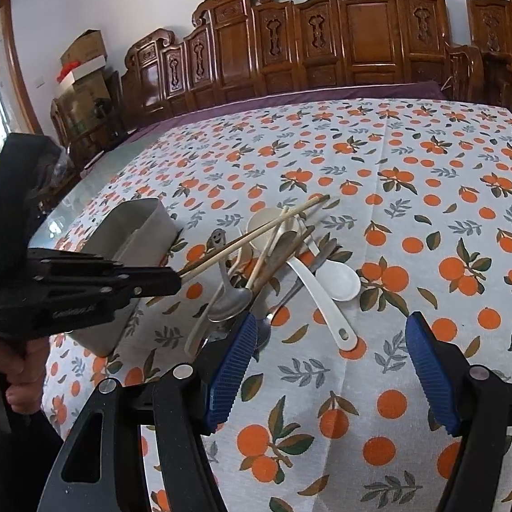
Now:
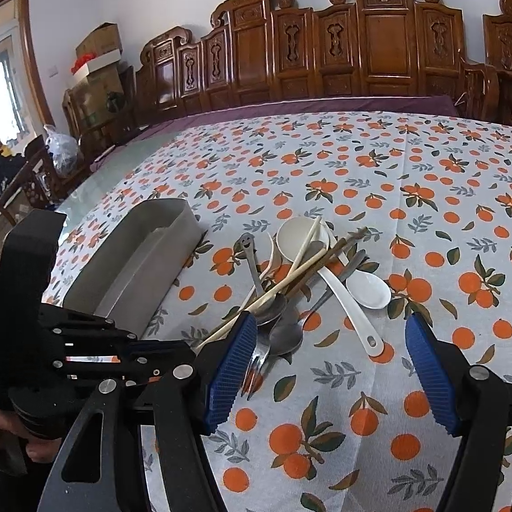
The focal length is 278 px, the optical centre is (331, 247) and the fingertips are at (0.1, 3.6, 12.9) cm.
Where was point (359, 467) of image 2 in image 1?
[329, 472]
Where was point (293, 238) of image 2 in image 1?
[264, 230]
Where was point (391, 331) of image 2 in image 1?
[364, 324]
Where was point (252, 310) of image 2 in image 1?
[218, 306]
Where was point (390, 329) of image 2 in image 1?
[363, 322]
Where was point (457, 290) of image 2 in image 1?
[437, 278]
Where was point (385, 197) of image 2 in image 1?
[361, 183]
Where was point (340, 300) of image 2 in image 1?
[311, 293]
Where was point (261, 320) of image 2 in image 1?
[225, 315]
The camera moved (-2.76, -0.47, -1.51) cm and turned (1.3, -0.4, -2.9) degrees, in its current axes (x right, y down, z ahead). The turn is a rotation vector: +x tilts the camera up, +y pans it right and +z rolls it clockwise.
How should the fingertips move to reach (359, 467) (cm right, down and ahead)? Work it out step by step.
Same point in image 1: (329, 472)
Lens distortion: too large to triangulate
Depth by eye ≈ 15.0 cm
Right of the camera ≈ 2.0 cm
Down from the camera ≈ 15.5 cm
From the fingertips = (right, down, depth) − fingertips = (2.0, 15.5, 15.0) − (0.1, 3.6, 12.9) = (1.9, 11.9, 2.1) cm
Is that point where the fingertips would close? no
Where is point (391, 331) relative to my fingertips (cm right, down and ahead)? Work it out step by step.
Same point in image 1: (364, 324)
Lens distortion: too large to triangulate
Depth by eye ≈ 22.7 cm
Right of the camera ≈ 5.2 cm
Down from the camera ≈ 7.2 cm
From the fingertips = (right, down, depth) − fingertips = (5.2, 7.2, 22.7) − (0.1, 3.6, 12.9) = (5.1, 3.6, 9.8) cm
Is that point where the fingertips would close? no
